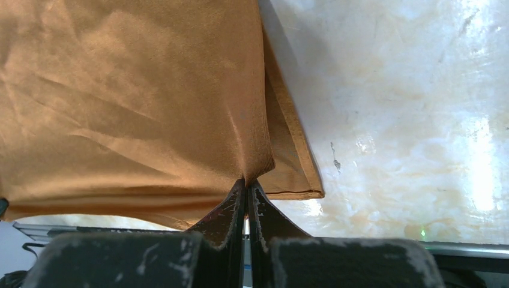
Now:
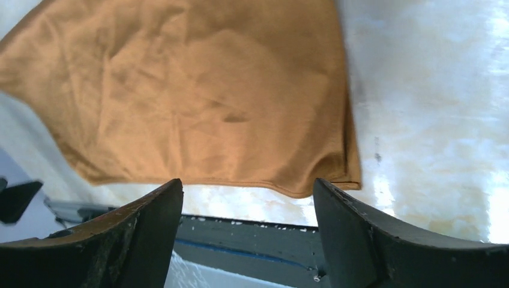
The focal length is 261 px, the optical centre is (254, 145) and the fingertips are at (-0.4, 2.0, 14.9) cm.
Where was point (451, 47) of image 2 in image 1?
[404, 26]
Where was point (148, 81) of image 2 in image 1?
[56, 91]
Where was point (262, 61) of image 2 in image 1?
[171, 49]
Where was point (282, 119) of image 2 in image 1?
[203, 125]
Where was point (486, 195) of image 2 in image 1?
[464, 197]
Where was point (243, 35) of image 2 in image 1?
[139, 15]
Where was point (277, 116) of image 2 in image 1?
[198, 122]
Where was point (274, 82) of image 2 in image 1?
[192, 76]
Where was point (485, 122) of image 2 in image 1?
[455, 117]
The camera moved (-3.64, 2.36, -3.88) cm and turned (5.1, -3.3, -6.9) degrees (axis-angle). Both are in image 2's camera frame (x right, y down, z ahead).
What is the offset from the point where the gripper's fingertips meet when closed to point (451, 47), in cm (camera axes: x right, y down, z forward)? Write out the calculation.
Same point in image 1: (404, 26)
Lens distortion: small
With the camera's turn undone = (404, 26) rotated by (-5.1, 3.3, 6.9) degrees = (431, 69)
Parallax in y = 69 - 47 = 22 px
Pixels from centre = 69 - 145 = -76 px
Depth = (focal length * move down - pixels from centre * move ahead) / parallax = (261 * 2.36 - (-76) * (-3.88)) / 22 = (615.96 - 294.88) / 22 = 321.08 / 22 = 14.6 cm
Right of the camera ≈ 11.2 cm
Down from the camera ≈ -5.6 cm
From the fingertips = (right, down, depth) - fingertips = (11.2, -5.6, 14.6) - (-0.4, 2.0, 14.9) = (11.6, -7.6, -0.3) cm
If I closed now, would that point be between the fingertips? no
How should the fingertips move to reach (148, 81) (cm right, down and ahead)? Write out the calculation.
Same point in image 1: (56, 91)
Lens distortion: small
With the camera's turn undone = (56, 91) rotated by (-5.1, 3.3, 6.9) degrees = (88, 95)
Parallax in x = 88 - 148 = -60 px
Pixels from centre = 88 - 254 = -166 px
Depth = (focal length * move right - pixels from centre * move ahead) / parallax = (261 * (-3.64) - (-166) * (-3.88)) / (-60) = (-950.04 - 644.08) / (-60) = -1594.12 / (-60) = 26.6 cm
Right of the camera = (x - centre x) * depth / focal length = (148 - 254) * 26.6 / 261 = -10.8 cm
Down from the camera = (y - centre y) * depth / focal length = (81 - 145) * 26.6 / 261 = -6.5 cm
From the fingertips = (right, down, depth) - fingertips = (-10.8, -6.5, 26.6) - (-0.4, 2.0, 14.9) = (-10.4, -8.5, 11.7) cm
If I closed now, would that point be between the fingertips? no
